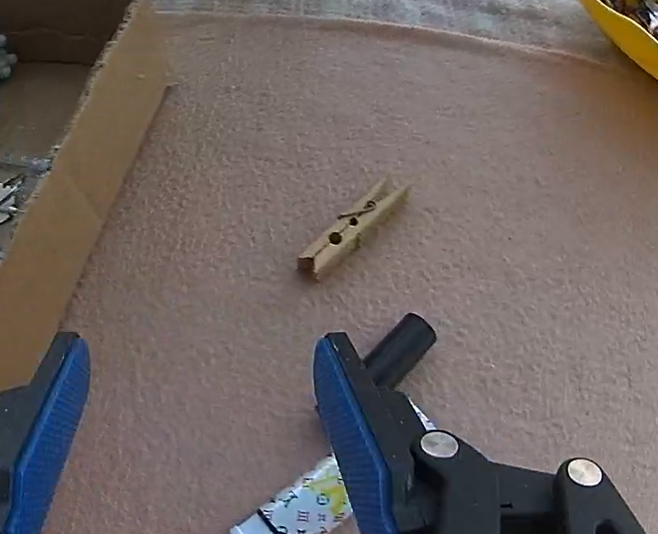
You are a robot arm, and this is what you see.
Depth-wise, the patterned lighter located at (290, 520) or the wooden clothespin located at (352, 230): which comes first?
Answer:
the patterned lighter
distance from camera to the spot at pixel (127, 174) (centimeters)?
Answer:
23.0 cm
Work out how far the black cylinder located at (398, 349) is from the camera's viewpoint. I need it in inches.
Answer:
7.4 in
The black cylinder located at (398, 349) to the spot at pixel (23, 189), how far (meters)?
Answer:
0.186 m
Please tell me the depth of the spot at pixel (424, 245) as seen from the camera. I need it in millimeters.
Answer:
223 mm
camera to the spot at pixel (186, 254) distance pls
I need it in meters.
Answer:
0.215 m
